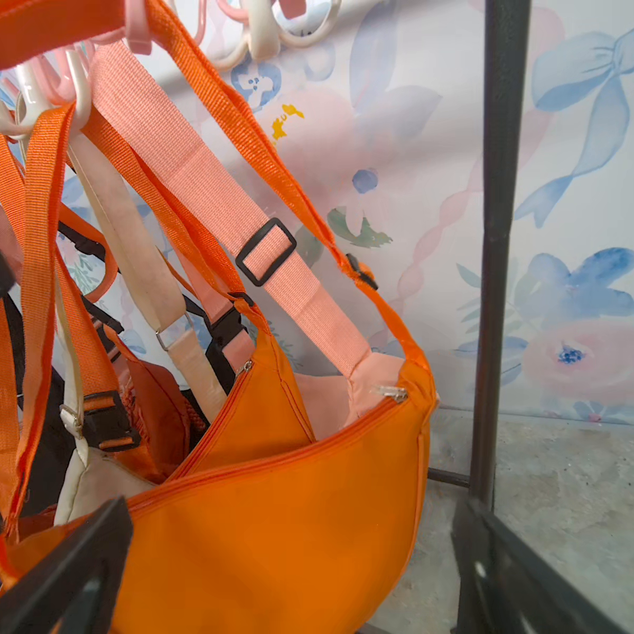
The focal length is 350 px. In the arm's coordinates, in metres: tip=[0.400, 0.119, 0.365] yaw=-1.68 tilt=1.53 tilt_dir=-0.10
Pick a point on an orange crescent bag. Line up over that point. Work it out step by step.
Orange crescent bag: pixel (280, 520)
Where the gripper would land: below the image
Offset right in the image ≈ -0.063 m
Offset up in the image ≈ 0.117 m
Image right, in the arm's axes = (cos(yaw), sin(yaw)) = (cos(-1.68), sin(-1.68)) = (-0.109, -0.994)
Image up, in the arm's axes = (-sin(yaw), cos(yaw)) = (0.994, -0.109)
Move = offset right * image right + offset up * image up = -0.063 * (-0.109, -0.994) + 0.117 * (0.994, -0.109) = (0.123, 0.050) m
Goal = tip + move = (0.400, 0.119) + (0.123, 0.050) = (0.523, 0.169) m
Distance to move = sqrt(0.123^2 + 0.050^2) = 0.133 m
Lined up before the move (within 0.02 m)? 0.133 >= 0.02, so no
